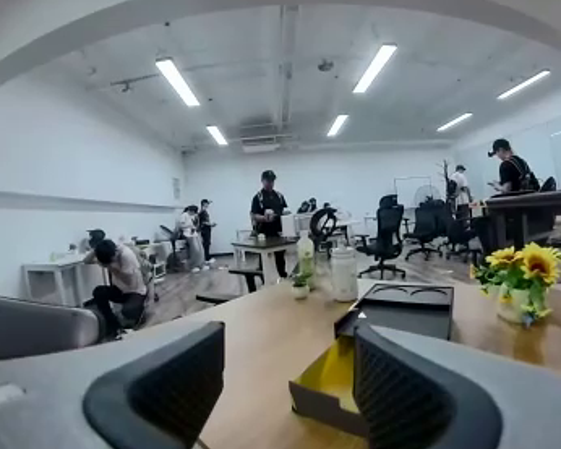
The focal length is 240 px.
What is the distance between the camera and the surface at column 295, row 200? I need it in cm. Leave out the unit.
573
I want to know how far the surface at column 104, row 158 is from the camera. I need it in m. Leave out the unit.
3.38
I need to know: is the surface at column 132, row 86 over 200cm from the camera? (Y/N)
Y
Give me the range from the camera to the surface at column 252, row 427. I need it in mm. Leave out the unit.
291
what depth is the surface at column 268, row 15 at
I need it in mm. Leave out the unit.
2380
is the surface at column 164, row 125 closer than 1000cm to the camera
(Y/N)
Y
